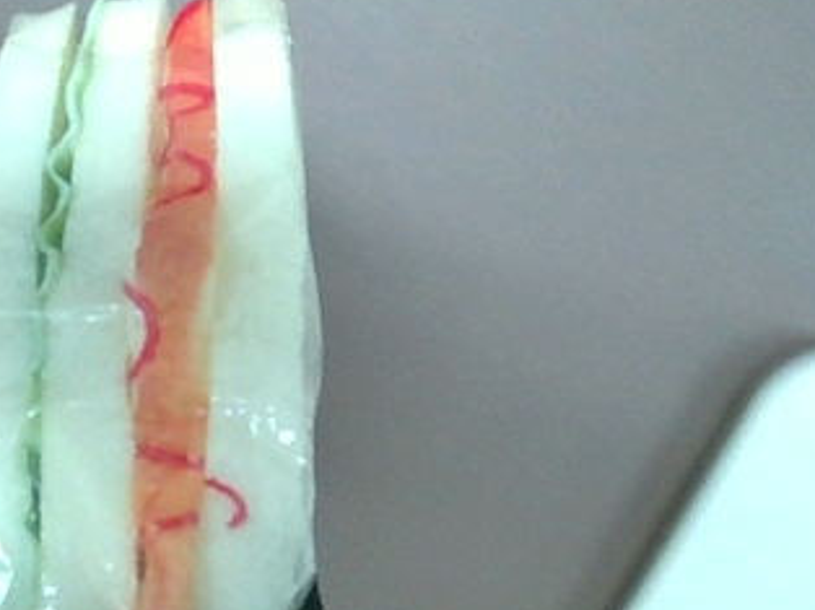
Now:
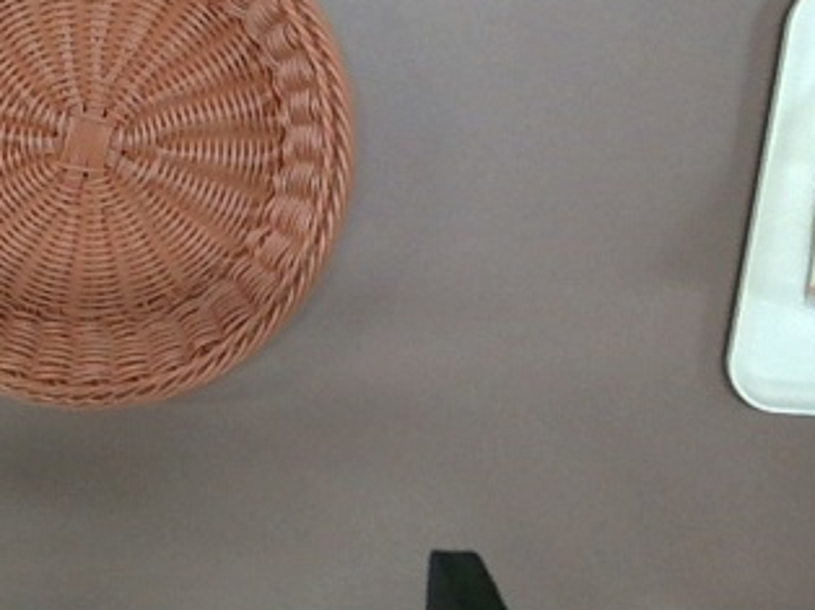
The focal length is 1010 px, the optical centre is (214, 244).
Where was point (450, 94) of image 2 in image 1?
hidden
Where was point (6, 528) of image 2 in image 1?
out of view
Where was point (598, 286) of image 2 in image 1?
out of view
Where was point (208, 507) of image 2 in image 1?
out of view
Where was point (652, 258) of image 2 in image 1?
out of view
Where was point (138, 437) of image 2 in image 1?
out of view
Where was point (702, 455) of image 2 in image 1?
out of view
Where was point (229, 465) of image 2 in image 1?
out of view
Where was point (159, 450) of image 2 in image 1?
out of view
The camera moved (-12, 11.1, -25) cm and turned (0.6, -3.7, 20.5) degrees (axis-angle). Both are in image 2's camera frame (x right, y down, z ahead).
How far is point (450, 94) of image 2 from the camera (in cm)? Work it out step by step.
Match in image 1: hidden, so can't triangulate
Depth ≈ 59.0 cm
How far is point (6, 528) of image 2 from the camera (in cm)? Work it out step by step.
Match in image 1: out of view, so can't triangulate
Depth ≈ 64.2 cm
